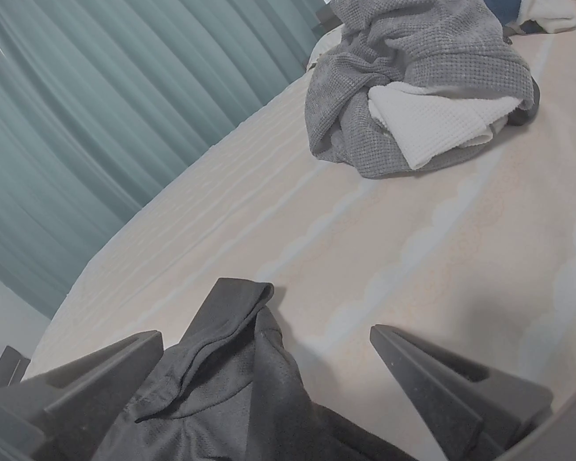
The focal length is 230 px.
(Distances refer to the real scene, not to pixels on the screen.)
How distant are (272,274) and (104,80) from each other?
1.446 metres

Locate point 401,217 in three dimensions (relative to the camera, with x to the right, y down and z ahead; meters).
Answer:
(0.075, -0.008, 0.144)

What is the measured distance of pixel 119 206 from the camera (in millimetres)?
1199

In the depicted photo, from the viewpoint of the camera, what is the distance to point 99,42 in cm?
72.5

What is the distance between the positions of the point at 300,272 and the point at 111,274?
1.889 feet

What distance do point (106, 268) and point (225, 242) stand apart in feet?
1.934

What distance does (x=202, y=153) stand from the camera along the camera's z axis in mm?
1215

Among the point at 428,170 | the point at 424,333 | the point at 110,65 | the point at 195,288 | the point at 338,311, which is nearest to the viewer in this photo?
the point at 424,333

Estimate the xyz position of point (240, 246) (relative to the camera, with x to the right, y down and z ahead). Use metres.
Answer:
(-0.049, 0.017, 0.230)

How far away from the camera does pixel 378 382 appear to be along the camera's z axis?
89 mm

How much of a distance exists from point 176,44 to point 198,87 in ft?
0.888

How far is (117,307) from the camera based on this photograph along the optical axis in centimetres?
30.7

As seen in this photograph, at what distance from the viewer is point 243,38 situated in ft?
3.256

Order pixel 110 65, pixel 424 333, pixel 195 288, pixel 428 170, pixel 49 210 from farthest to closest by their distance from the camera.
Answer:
pixel 49 210 > pixel 110 65 > pixel 195 288 > pixel 428 170 > pixel 424 333

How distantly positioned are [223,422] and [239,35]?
147.3 cm

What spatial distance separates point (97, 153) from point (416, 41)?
1.527 metres

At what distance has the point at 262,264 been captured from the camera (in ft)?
0.624

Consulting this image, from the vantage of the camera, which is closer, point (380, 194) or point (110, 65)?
point (380, 194)

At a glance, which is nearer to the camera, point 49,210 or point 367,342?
point 367,342

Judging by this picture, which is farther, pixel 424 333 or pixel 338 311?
pixel 338 311

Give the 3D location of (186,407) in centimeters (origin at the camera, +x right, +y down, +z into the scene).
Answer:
(-6.0, 11.3, 11.4)

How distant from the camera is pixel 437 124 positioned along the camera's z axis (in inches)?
5.18

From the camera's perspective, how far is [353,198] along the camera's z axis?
18.3cm
